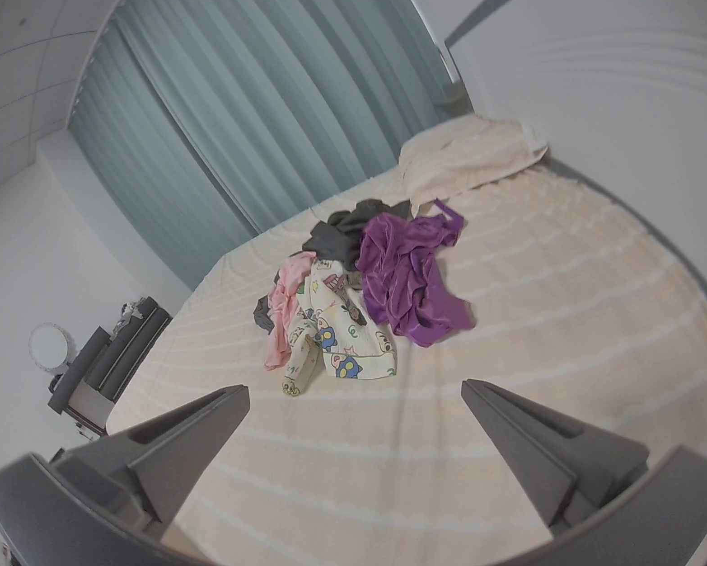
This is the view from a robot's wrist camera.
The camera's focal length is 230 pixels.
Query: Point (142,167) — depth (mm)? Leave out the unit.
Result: 1531
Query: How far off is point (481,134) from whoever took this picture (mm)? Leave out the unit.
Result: 557
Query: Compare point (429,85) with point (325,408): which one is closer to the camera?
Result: point (325,408)
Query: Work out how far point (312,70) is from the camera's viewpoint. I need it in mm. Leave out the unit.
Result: 1028
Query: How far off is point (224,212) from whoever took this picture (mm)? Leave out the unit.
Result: 1765
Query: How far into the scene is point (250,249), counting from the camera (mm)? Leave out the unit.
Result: 1390
